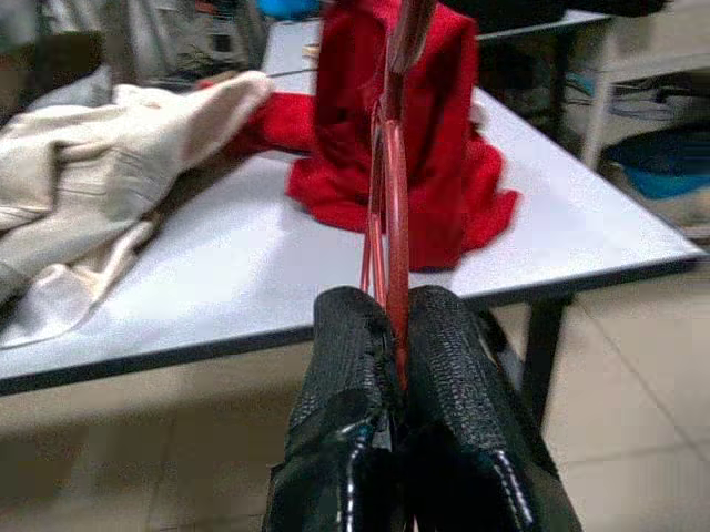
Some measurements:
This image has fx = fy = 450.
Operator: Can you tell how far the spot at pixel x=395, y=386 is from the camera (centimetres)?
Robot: 6.4 cm
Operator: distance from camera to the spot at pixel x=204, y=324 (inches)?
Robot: 11.6 in
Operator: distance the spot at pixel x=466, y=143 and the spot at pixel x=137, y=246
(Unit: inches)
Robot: 11.4 in
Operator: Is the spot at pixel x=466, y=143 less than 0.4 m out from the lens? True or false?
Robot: true
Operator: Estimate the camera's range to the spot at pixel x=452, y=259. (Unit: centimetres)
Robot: 30.3 cm
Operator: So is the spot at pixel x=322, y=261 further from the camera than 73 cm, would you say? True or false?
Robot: false
